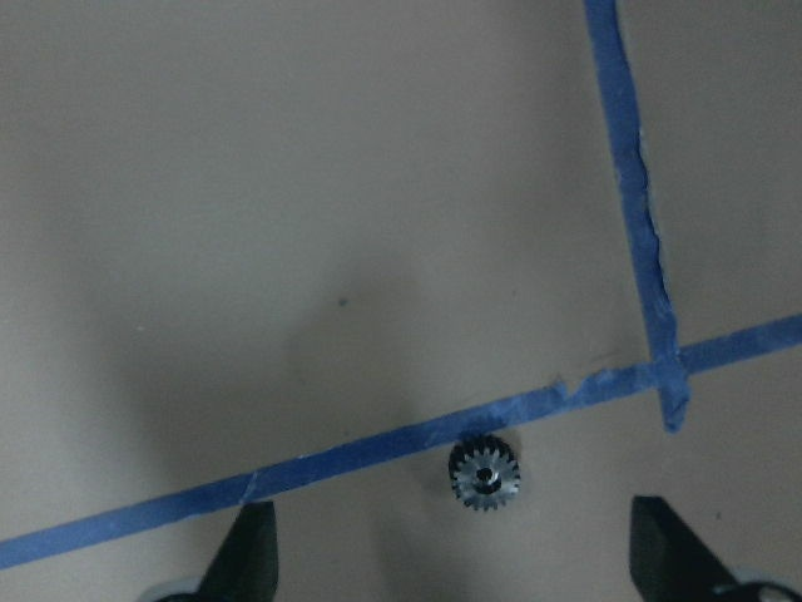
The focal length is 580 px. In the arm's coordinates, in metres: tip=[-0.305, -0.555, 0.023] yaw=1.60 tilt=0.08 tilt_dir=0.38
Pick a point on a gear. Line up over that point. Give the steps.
Gear: at (483, 464)
Going straight down, the gripper lands at: (440, 462)
Offset right in the picture: about 0.013 m
Offset up in the picture: about 0.003 m
Picture right, in the arm's axes = (cos(yaw), sin(yaw)) = (cos(1.60), sin(1.60)) = (-0.029, 1.000)
Picture up, in the arm's axes = (-sin(yaw), cos(yaw)) = (-1.000, -0.029)
Move = offset right * picture right + offset up * picture up = 0.013 * (-0.029, 1.000) + 0.003 * (-1.000, -0.029) = (-0.003, 0.013) m
Target = tip + move = (-0.305, -0.555) + (-0.003, 0.013) = (-0.308, -0.542) m
Length of the move = sqrt((-0.003)^2 + 0.013^2) = 0.013 m
Lined up before moving (within 0.02 m)? 0.013 < 0.02, so yes
